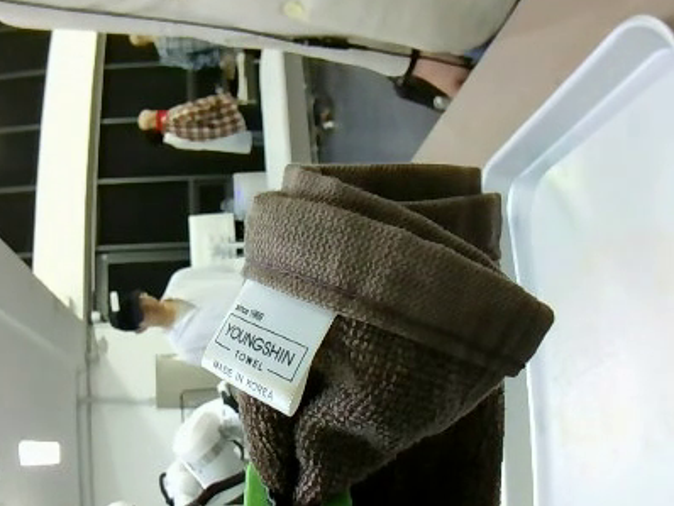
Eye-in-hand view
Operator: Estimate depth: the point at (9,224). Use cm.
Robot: The depth of the point at (9,224) is 489 centimetres.
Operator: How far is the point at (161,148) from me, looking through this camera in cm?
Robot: Along the camera's viewing axis, the point at (161,148) is 538 centimetres out.
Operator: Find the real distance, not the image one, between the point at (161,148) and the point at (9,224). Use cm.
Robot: Going straight from the point at (161,148) to the point at (9,224) covers 153 centimetres.
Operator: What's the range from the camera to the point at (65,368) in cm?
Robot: The depth of the point at (65,368) is 492 centimetres.
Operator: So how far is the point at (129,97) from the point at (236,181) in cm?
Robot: The 3D distance between the point at (129,97) and the point at (236,181) comes to 135 centimetres.
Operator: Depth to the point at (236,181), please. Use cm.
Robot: The point at (236,181) has a depth from the camera of 509 centimetres.
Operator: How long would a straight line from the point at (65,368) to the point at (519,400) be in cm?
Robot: The distance from the point at (65,368) to the point at (519,400) is 513 centimetres.
